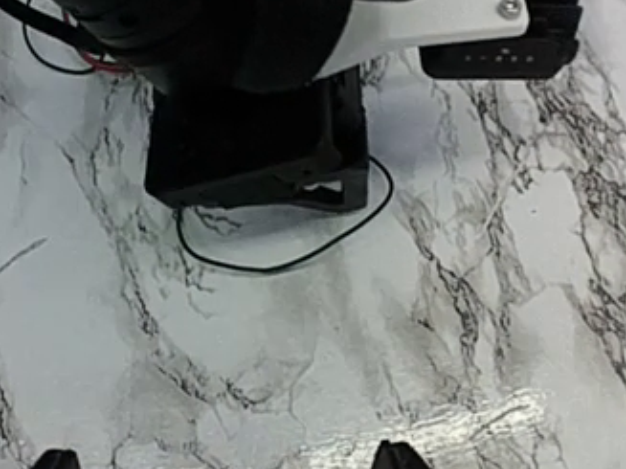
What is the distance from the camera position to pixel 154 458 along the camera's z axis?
10.16 inches

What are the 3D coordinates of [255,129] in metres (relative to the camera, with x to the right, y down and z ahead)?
(-0.017, -0.032, 0.196)

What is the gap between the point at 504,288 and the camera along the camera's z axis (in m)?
0.292

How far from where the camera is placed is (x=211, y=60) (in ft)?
0.596

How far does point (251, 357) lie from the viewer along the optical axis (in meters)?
0.275

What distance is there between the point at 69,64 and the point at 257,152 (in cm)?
16.9

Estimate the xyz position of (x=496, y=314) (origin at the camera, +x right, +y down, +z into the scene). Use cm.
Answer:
(8.2, 3.7, 28.8)

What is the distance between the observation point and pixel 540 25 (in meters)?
0.188

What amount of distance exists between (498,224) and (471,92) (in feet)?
0.227

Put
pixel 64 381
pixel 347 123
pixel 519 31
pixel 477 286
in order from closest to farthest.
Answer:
pixel 519 31, pixel 347 123, pixel 64 381, pixel 477 286

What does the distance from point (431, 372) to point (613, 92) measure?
180 millimetres

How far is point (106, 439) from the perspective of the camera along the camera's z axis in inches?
10.18

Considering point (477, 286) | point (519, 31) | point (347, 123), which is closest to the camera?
point (519, 31)

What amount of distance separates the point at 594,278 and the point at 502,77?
0.453ft

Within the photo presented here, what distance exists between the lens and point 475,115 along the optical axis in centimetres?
31.8

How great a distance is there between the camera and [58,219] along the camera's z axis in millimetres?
286

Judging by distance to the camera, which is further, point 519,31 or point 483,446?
point 483,446

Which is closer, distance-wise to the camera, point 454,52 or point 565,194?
point 454,52

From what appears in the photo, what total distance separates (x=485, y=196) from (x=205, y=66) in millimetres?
168

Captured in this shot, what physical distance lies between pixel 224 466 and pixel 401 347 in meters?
0.088

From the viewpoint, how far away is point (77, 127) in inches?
11.81

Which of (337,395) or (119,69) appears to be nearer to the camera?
(337,395)

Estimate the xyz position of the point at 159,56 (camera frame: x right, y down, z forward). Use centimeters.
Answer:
(-4.3, -5.0, 17.6)
